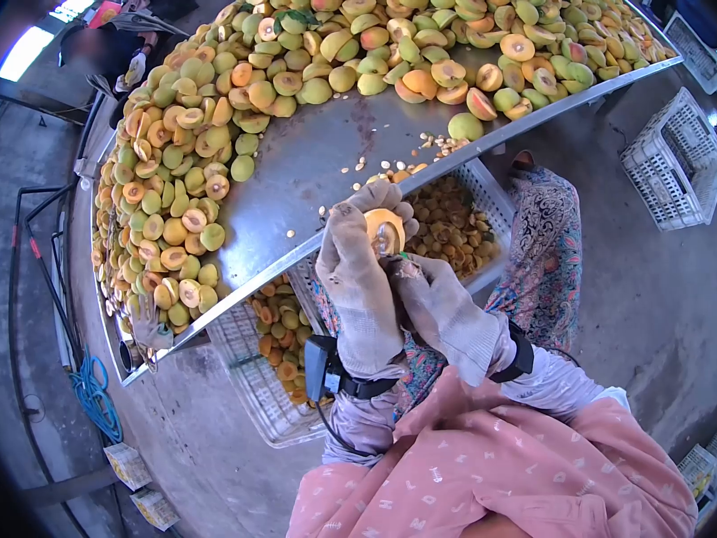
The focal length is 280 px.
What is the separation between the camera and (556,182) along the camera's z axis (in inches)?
13.05

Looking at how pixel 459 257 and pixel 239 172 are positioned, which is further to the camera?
pixel 459 257

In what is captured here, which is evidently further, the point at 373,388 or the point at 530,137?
the point at 530,137

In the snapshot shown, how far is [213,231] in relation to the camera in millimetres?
531

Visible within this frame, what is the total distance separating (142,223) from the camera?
1.573ft

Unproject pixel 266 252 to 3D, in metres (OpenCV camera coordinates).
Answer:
(-0.181, -0.032, 0.519)

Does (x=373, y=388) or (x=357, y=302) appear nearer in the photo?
(x=357, y=302)

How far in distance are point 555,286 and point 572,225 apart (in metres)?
0.097

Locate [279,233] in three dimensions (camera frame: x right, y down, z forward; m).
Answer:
(-0.152, -0.068, 0.511)

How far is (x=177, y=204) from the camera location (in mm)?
501

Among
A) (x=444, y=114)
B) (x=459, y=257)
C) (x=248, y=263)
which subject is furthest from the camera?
(x=459, y=257)

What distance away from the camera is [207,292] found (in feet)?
1.690

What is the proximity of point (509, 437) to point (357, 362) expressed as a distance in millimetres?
181

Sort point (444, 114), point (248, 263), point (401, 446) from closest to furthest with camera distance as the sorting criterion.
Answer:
point (401, 446) < point (444, 114) < point (248, 263)

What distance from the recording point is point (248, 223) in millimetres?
532

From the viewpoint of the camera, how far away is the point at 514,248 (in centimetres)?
38.6

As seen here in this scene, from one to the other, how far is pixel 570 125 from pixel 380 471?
43.23 inches

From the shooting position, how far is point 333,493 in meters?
0.213

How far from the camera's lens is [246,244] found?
53.0 centimetres

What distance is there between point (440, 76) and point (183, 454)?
73.60 inches

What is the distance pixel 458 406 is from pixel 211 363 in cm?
105.0

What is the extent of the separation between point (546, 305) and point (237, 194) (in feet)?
2.080

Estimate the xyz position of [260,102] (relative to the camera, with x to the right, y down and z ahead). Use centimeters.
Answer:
(-20.9, -34.5, 47.2)
